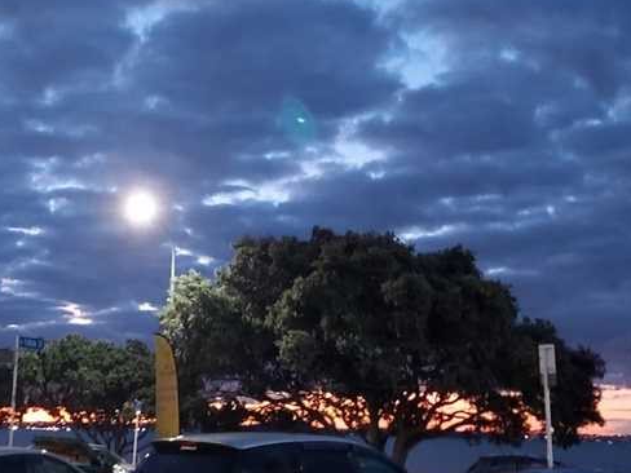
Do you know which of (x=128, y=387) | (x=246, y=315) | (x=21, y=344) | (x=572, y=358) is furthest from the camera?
(x=128, y=387)

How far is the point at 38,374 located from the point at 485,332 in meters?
36.5

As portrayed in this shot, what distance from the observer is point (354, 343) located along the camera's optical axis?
102 feet

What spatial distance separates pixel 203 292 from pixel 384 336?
21.5ft

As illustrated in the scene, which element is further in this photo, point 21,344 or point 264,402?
point 264,402

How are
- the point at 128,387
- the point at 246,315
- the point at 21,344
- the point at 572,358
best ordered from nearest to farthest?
the point at 21,344, the point at 246,315, the point at 572,358, the point at 128,387

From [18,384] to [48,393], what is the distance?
1.80 meters

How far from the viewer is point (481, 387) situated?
3296 centimetres

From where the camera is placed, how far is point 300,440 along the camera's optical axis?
1292cm

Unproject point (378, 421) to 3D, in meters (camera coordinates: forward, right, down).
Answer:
(34.58, 1.87, 5.59)

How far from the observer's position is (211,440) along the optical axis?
12.2 meters

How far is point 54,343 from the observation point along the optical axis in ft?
215

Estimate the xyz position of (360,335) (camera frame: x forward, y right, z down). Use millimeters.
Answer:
(31393, 1211, 2718)

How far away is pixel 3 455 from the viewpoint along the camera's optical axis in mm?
15944

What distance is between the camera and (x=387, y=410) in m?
34.4

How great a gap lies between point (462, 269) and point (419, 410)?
14.7 ft

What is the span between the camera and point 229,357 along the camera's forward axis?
113 feet

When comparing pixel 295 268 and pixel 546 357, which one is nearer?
pixel 546 357

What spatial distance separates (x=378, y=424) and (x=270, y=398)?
3.34m

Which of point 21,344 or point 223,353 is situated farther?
point 223,353

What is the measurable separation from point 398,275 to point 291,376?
4.74 m

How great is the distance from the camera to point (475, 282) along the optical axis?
33303 mm

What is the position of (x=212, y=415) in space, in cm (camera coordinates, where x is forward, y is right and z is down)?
(3560, -324, 563)
